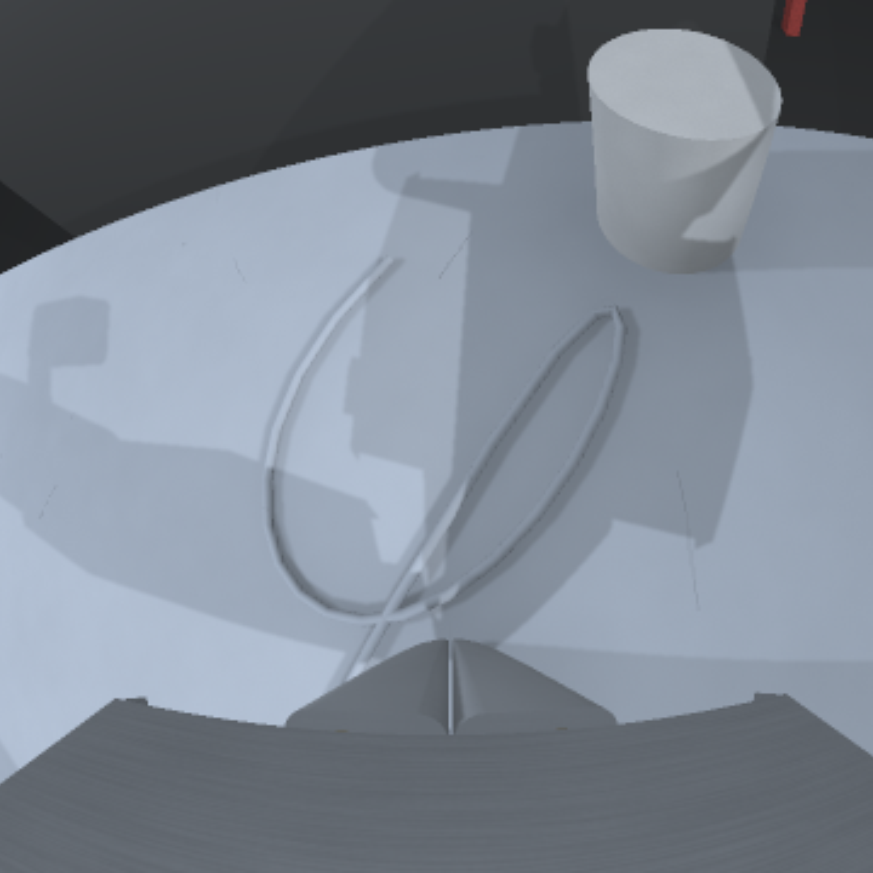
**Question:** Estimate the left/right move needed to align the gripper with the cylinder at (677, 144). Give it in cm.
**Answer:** 5.8 centimetres to the right, approximately.

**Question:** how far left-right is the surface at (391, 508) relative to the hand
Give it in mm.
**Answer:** My estimate is 19 millimetres to the left.

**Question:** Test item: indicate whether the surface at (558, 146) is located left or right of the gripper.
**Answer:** Right!

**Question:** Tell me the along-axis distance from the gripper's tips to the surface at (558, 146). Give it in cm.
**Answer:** It's 4.2 centimetres.

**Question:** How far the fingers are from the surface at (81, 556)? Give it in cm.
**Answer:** The gap is 18.3 centimetres.

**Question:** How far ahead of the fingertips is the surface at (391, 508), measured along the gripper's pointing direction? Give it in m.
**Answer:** Still 0.021 metres.

